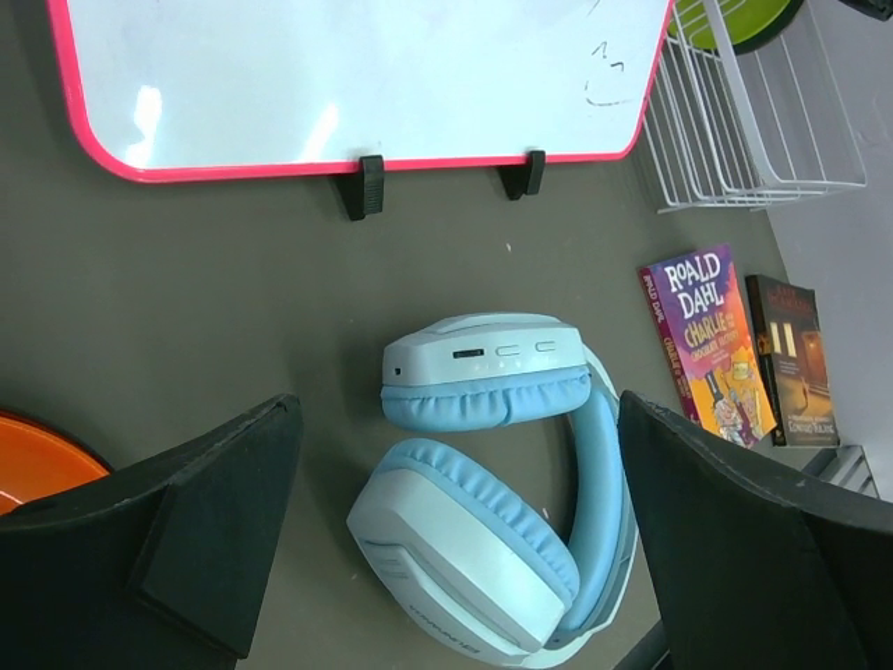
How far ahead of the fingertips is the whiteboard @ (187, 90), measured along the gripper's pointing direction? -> about 5.4 inches
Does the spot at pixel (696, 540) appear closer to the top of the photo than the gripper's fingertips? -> no
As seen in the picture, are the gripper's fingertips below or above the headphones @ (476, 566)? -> above
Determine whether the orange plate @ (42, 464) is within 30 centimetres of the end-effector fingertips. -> yes
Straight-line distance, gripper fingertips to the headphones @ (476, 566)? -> about 3.8 inches
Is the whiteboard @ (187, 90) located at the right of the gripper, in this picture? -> no
